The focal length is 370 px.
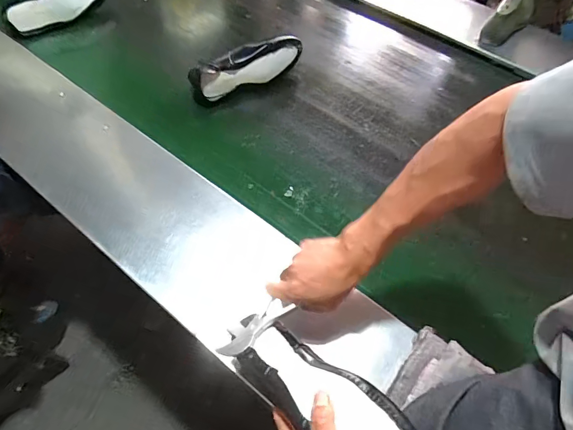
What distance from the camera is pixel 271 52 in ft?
2.878

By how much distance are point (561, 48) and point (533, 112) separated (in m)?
0.955

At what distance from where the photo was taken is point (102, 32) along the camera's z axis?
1.077 metres

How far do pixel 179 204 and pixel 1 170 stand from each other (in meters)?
0.406

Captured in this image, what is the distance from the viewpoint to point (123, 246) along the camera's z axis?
0.637m

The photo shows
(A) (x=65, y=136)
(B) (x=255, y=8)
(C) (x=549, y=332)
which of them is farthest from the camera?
(B) (x=255, y=8)

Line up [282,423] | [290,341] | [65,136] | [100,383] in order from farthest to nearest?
[100,383] → [65,136] → [290,341] → [282,423]

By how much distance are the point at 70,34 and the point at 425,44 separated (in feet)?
3.241

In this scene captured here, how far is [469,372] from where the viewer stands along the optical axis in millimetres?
481

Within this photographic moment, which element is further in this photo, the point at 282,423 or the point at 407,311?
the point at 407,311

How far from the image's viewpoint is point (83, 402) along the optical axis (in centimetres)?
118.5

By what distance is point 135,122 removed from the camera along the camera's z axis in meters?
0.861

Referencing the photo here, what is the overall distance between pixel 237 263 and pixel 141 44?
87.3 cm

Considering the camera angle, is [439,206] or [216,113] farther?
[216,113]

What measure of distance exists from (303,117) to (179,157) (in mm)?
290

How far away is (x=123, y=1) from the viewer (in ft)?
3.630

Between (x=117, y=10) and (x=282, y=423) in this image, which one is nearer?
(x=282, y=423)

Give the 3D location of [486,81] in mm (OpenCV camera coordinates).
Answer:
(508, -340, 948)

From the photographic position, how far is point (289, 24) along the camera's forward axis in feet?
3.439

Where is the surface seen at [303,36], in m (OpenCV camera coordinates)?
(0.047, -0.494, 1.028)

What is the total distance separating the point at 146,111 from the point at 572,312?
87.0 cm

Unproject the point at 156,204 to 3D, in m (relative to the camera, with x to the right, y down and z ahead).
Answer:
(-0.239, -0.019, 0.686)

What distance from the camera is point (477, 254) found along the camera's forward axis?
2.250ft
